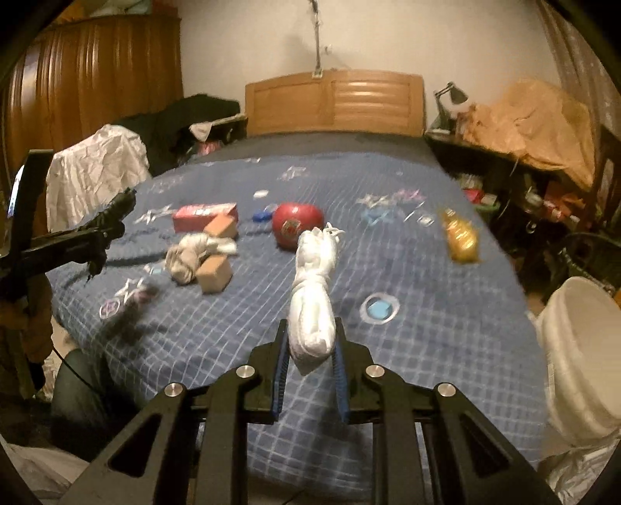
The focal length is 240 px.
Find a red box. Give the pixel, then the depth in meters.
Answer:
(204, 216), 0.410 meters

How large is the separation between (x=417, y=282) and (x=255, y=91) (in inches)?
86.48

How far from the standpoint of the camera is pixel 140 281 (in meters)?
0.300

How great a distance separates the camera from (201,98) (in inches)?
65.17

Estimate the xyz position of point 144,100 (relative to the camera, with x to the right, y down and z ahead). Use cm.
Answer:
(-154.1, -152.3, 140.2)

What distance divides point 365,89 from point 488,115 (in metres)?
0.938

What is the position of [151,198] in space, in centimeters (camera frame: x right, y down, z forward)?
(-58.4, -24.4, 70.7)

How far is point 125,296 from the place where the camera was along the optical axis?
26.8cm

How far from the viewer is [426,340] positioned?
190 millimetres

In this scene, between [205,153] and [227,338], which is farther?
[205,153]

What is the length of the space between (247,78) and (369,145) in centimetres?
144.0

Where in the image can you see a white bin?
(582, 357)

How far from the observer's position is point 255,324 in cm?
23.1

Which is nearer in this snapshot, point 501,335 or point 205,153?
point 501,335

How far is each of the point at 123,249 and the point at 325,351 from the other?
52.5 centimetres

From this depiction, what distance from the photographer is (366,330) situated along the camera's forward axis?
0.211 meters

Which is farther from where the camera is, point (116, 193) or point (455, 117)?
point (455, 117)

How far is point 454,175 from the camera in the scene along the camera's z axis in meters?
1.078

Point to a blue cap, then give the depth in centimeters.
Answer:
[262, 216], 43.4 centimeters

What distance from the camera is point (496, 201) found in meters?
0.985

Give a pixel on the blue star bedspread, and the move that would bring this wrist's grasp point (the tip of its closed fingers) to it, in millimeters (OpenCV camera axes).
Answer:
[427,311], offset (116, 10, 87)

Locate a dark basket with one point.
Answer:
[594,253]

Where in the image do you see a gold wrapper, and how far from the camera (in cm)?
(460,235), 29.1 cm
